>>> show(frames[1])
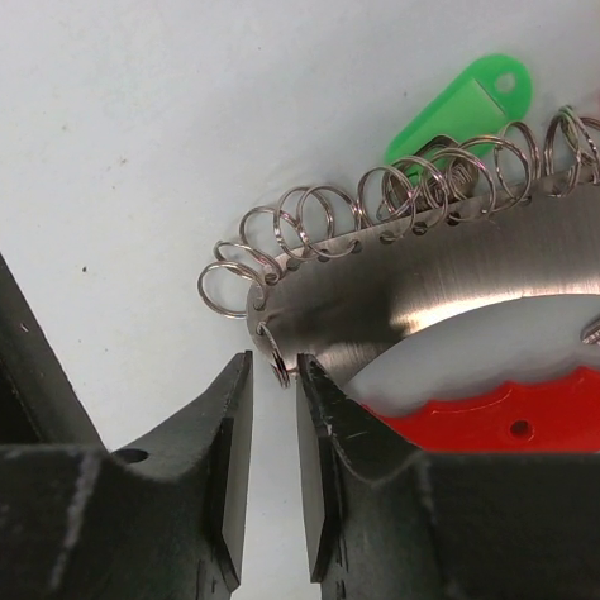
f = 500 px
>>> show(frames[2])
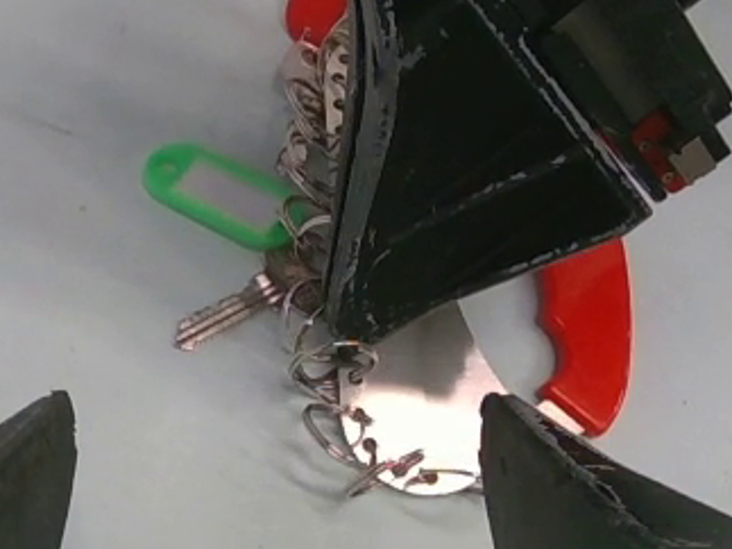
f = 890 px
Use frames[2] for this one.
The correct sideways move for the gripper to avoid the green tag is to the right.
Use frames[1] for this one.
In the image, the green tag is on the right.
